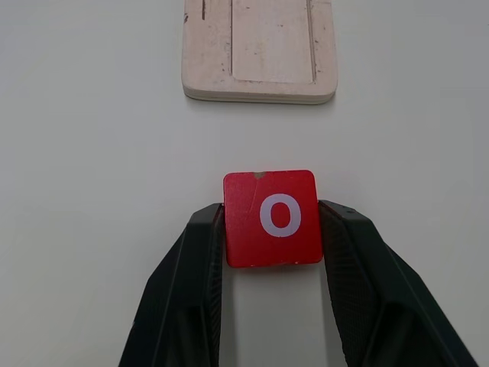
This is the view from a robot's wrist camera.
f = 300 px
Please work out how wide the red square tile seen at (270,206) is. Reply in plain English. -> It's about 28 millimeters across.
How far off is the red square tile seen at (270,206) from whoever took this picture? Reply in plain English. -> I'd say 92 millimeters.
